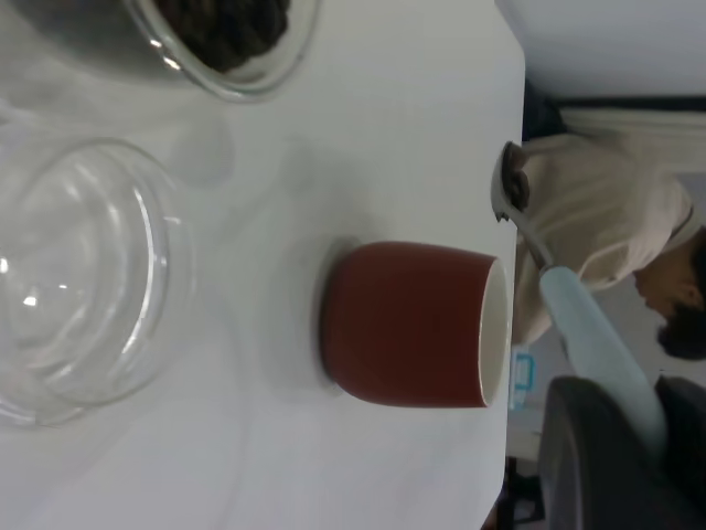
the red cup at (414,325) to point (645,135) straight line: 0.93 m
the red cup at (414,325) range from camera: 0.33 m
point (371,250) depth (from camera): 0.37 m
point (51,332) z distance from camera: 0.20 m
